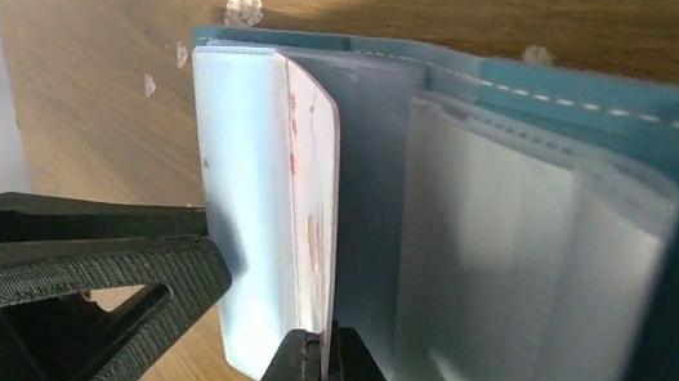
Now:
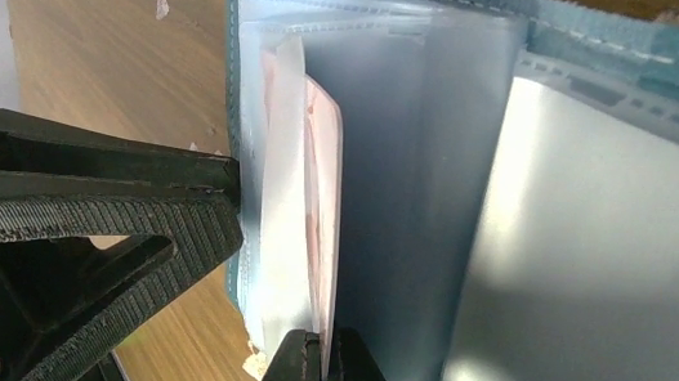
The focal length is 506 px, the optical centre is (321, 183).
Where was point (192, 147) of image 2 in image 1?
[187, 205]
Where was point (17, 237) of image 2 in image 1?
[30, 298]
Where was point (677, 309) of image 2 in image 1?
[575, 283]
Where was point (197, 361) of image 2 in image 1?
out of view
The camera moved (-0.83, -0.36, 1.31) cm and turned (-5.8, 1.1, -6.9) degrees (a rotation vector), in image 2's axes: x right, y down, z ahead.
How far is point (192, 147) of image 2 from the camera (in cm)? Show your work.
Same point in image 1: (187, 205)
Lens distortion: small
Corrected for the turn = (187, 205) rotated by (5.8, -1.1, 6.9) degrees = (178, 137)
Shift in x = 178 − 192 = -14 px
Pixels from centre = 178 − 321 = -143 px
Depth = (focal length × move right − pixels from centre × move ahead) ÷ shift = (506 × (-0.83) − (-143) × 1.31) ÷ (-14) = (-419.98 − (-187.33)) ÷ (-14) = -232.65 ÷ (-14) = 16.6 cm
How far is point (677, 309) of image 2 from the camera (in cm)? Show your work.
Same point in image 1: (575, 283)
Lens distortion: small
Corrected for the turn = (575, 283) rotated by (5.8, -1.1, 6.9) degrees = (548, 258)
Shift in x = 548 − 677 = -129 px
Pixels from centre = 548 − 321 = 227 px
Depth = (focal length × move right − pixels from centre × move ahead) ÷ shift = (506 × (-0.83) − 227 × 1.31) ÷ (-129) = (-419.98 − 297.37) ÷ (-129) = -717.35 ÷ (-129) = 5.6 cm
